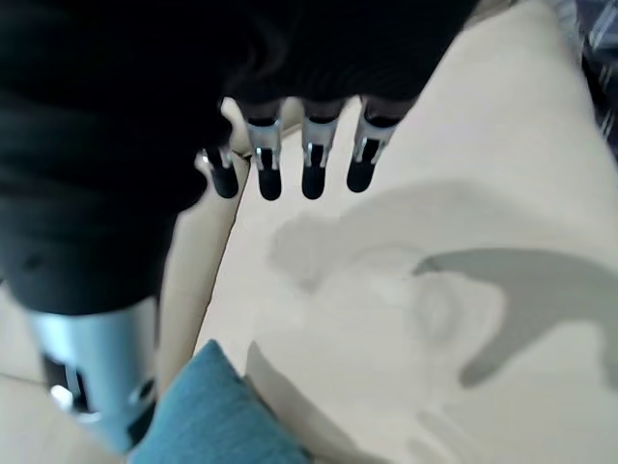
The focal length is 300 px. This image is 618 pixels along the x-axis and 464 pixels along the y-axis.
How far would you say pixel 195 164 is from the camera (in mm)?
62

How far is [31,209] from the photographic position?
0.049 metres

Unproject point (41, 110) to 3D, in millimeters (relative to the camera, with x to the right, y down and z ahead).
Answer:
(-36, -19, 43)

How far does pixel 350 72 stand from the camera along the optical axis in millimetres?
69

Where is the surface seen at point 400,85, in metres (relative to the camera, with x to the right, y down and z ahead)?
(0.026, -0.040, 0.076)

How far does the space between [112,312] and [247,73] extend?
0.178 feet

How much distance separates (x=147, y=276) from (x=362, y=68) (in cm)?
6.5

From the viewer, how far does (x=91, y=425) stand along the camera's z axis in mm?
67

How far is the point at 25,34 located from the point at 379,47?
0.061m

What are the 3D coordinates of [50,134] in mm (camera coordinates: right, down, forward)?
(-36, -17, 45)

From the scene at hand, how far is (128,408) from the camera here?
0.227ft

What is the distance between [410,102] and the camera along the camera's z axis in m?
0.086

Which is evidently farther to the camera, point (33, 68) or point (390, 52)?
point (390, 52)

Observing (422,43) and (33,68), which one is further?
(422,43)

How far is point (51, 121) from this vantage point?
0.044 metres

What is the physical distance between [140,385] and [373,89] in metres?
0.089

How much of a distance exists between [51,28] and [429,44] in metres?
0.069

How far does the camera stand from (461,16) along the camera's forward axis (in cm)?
6.3

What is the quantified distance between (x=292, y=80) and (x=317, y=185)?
0.415 ft

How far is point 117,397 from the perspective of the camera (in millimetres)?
67
